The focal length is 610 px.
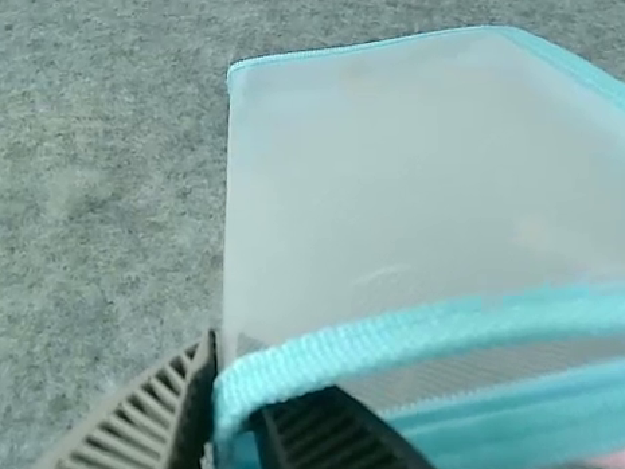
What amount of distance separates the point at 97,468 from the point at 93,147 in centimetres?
20.3

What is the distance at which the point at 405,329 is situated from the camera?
0.110 meters

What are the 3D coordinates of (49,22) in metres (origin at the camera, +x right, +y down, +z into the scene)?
(-0.134, -0.108, 0.307)

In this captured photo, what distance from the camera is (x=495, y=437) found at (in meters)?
0.122

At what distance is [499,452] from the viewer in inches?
4.77

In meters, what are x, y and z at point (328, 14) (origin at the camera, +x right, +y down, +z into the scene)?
(0.008, -0.114, 0.318)

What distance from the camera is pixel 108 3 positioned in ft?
1.039

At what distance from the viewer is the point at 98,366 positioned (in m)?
0.211

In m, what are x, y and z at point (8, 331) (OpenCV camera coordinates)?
(-0.111, 0.035, 0.216)

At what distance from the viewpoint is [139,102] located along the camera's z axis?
28.0 centimetres

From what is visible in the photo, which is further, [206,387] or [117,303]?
[117,303]

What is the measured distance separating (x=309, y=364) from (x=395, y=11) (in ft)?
0.855

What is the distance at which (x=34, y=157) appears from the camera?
0.855 ft

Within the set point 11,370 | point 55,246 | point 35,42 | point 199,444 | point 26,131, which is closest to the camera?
point 199,444

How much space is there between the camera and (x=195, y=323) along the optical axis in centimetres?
22.1

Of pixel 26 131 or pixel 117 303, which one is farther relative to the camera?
pixel 26 131

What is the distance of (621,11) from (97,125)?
0.898 feet

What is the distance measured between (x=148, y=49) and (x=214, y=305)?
146mm

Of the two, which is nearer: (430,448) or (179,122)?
(430,448)

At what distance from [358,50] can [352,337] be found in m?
0.210

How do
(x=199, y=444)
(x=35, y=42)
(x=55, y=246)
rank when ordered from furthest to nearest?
1. (x=35, y=42)
2. (x=55, y=246)
3. (x=199, y=444)

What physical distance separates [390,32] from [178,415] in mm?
258

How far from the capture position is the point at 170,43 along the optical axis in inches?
11.90
